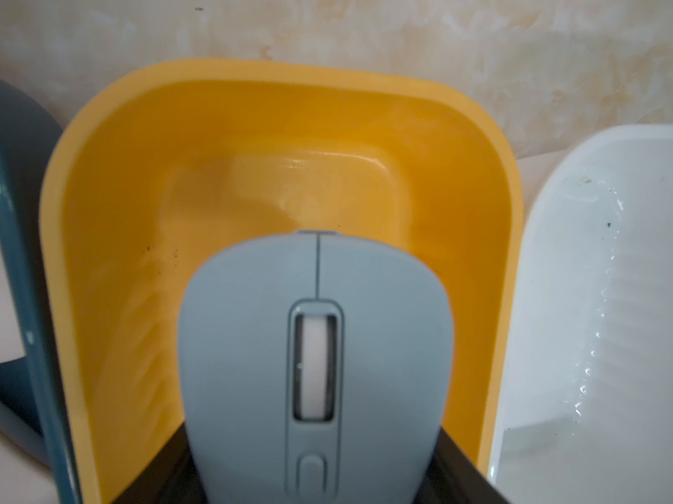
What is the depth value of point (176,458), in cm? Digits only.
Answer:
5.9
How distant is point (447,82) from point (38,324), in cm? Digits only.
Answer:
20.6
depth from camera for point (40,463)
Report lengths in cm. Digits only.
Answer:
12.7
camera to point (284,221) distance pls
Report lengths in cm. Digits only.
Answer:
15.1
From where this photo was taken, how far away is point (38,324), in cm? Digits only.
Answer:
7.5
distance camera point (447,82)
Report lengths in cm. Digits only.
Answer:
16.5
